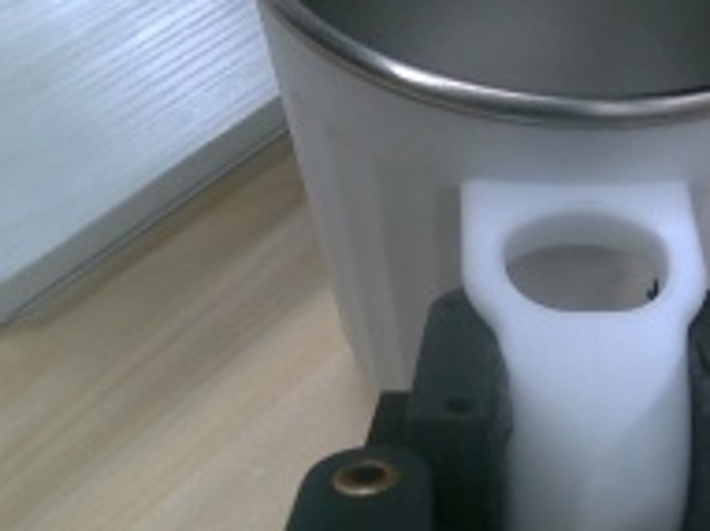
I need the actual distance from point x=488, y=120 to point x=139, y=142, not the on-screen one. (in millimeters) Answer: Close to 160 millimeters.
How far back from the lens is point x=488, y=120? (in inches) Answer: 3.4 inches.
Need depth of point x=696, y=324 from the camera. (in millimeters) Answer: Approximately 83 millimeters.
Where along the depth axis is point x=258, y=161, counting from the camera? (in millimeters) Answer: I'd say 239 millimeters.
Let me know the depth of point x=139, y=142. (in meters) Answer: Roughly 0.229 meters.
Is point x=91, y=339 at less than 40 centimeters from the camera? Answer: Yes.
